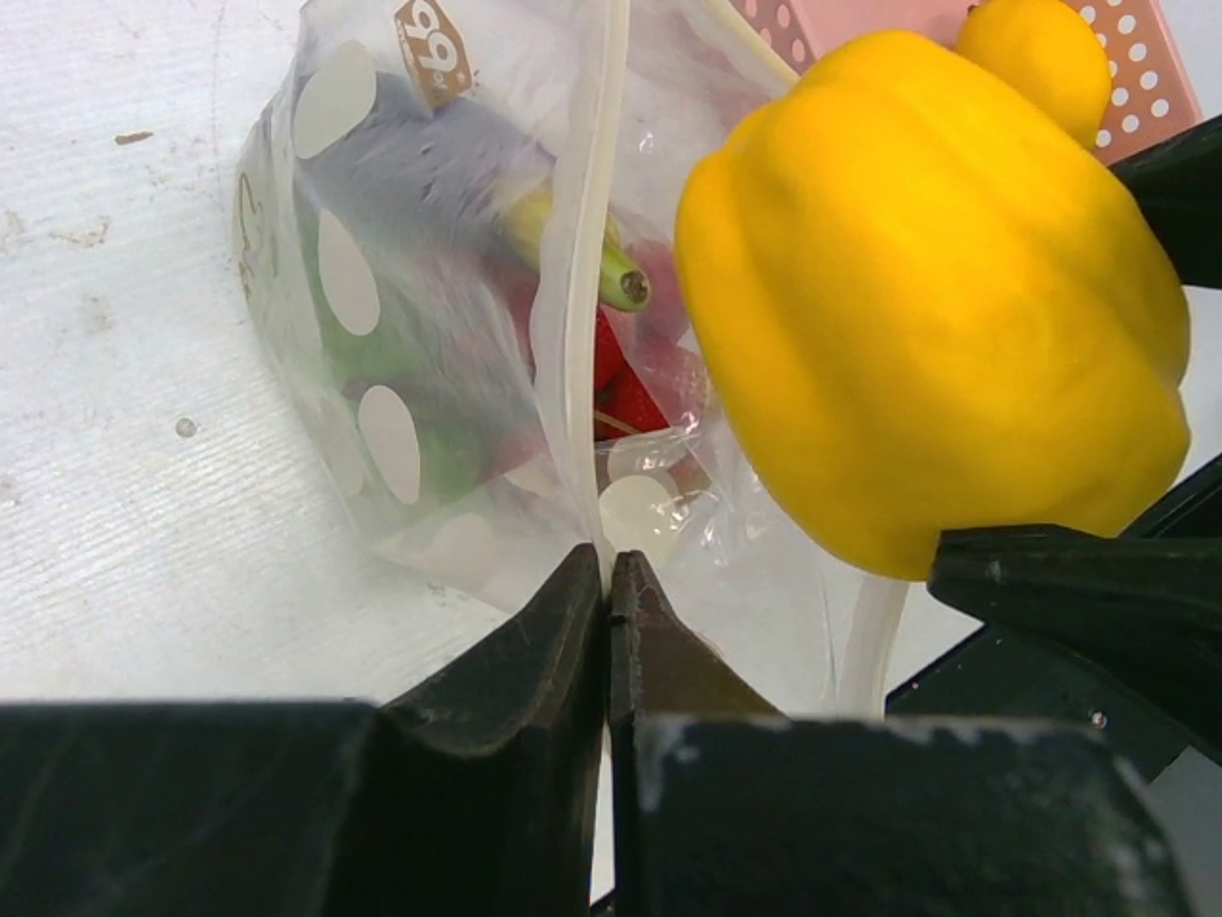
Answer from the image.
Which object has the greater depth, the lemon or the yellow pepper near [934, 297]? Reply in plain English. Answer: Probably the lemon.
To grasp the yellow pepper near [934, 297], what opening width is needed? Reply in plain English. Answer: Around 7.4 cm across.
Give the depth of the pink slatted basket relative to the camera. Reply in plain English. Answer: Roughly 40.0 cm.
